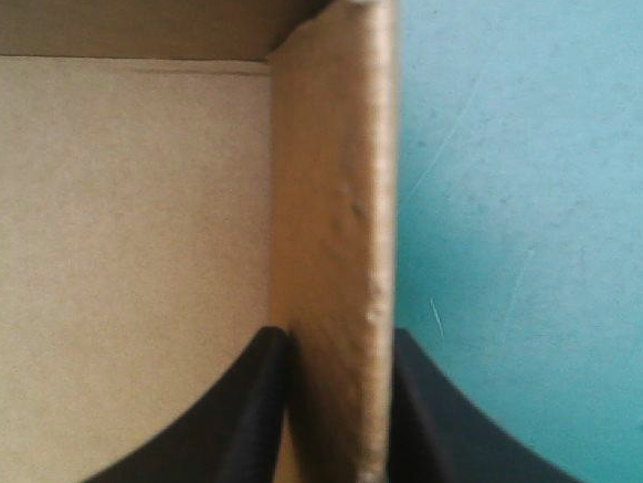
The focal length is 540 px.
Is the spot at 604,83 in excess of 32 centimetres from the lens? (yes/no) no
Looking at this photo, what's the depth of the spot at 632,195? Measure in cm. Just the number. 16.5
what is distance of the spot at 166,216 to the camera
Measure in cm. Just the number. 16.8
Estimate the camera's range to the spot at 482,10. Measure in cm. Just the number. 15.8
What distance separates the spot at 484,18 from the camera? Measure in cm. Just the number. 15.8
Is the gap between the camera and the spot at 639,327 smaller than 30 centimetres? (yes/no) yes
Could you estimate how far the spot at 462,67 is from the camera? Measure in cm. Just the number. 16.2
